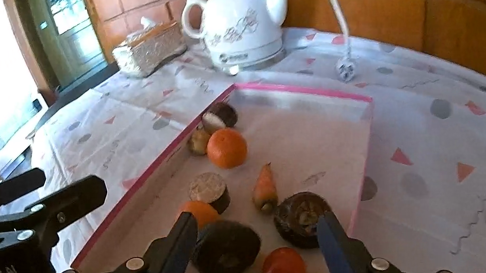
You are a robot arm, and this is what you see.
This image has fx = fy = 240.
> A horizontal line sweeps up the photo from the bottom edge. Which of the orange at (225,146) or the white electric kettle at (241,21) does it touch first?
the orange
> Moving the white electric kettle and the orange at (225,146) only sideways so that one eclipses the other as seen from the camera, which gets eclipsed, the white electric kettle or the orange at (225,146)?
the white electric kettle
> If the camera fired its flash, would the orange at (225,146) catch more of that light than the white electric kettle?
yes
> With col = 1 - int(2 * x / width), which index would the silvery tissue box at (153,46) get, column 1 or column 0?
column 1
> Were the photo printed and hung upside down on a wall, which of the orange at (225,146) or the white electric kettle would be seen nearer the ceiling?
the orange
